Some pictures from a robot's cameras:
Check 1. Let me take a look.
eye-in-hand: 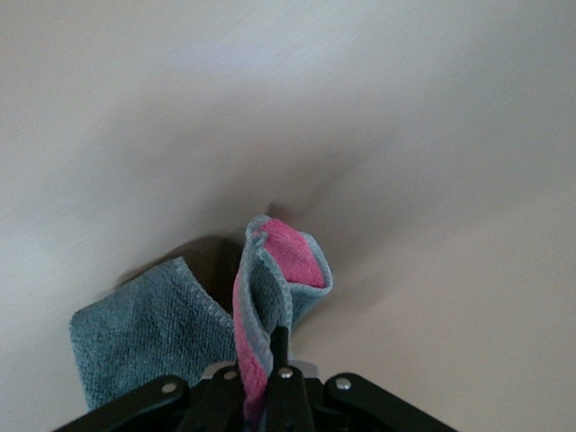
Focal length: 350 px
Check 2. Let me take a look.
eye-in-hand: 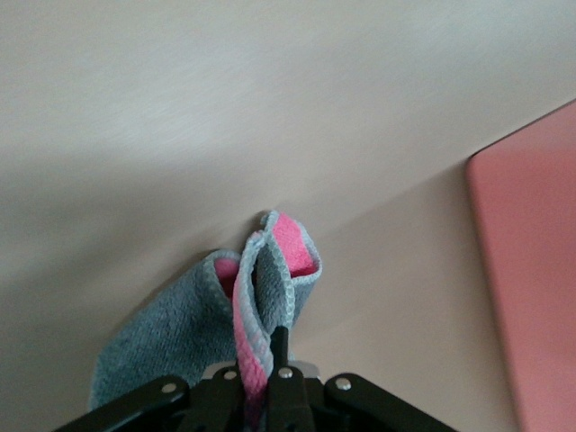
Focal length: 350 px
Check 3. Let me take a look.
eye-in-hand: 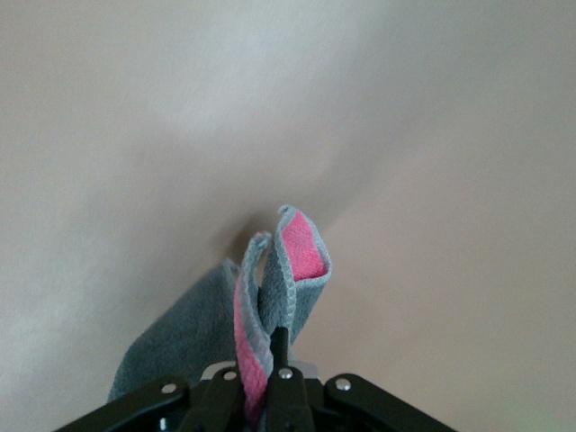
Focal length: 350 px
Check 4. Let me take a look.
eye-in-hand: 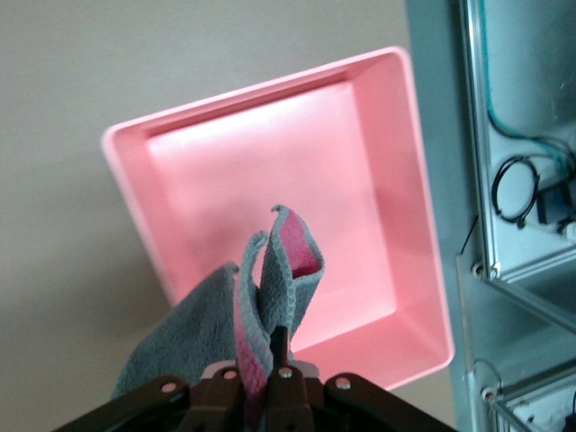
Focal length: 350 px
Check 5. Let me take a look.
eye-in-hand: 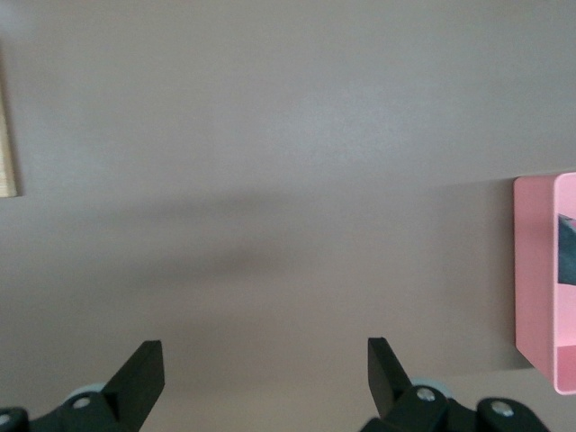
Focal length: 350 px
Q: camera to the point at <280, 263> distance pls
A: 22.6 in
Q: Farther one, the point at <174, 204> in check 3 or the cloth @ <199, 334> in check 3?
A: the point at <174, 204> in check 3
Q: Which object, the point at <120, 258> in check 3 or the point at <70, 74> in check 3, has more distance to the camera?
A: the point at <120, 258> in check 3
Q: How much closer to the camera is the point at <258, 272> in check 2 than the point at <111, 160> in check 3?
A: 3.2 in
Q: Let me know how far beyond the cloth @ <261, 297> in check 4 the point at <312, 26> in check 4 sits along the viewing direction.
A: 7.6 in
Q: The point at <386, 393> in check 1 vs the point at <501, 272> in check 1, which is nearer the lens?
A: the point at <386, 393> in check 1
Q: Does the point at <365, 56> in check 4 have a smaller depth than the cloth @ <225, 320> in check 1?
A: no
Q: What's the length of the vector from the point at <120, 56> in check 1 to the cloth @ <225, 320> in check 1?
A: 5.0 in
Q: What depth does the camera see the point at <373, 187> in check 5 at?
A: 21.9 in
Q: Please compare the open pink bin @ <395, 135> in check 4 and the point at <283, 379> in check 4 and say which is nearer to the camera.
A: the point at <283, 379> in check 4
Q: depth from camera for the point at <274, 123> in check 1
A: 6.4 in
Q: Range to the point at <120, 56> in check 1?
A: 6.0 in
